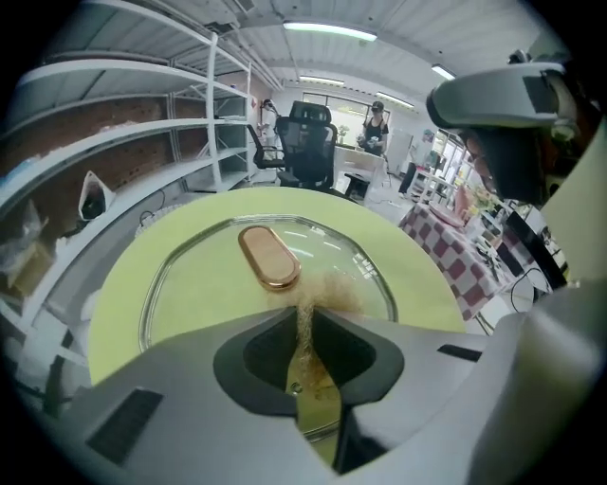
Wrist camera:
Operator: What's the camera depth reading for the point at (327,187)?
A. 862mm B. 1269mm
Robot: B
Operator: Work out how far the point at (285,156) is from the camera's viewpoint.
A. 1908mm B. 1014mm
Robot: B
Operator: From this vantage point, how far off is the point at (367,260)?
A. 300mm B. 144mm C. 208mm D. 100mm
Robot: C
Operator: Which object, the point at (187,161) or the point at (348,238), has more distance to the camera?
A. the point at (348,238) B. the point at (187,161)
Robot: B
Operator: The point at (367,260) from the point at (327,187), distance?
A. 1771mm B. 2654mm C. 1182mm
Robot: C
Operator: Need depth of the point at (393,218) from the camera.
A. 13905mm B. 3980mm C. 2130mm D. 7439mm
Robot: C
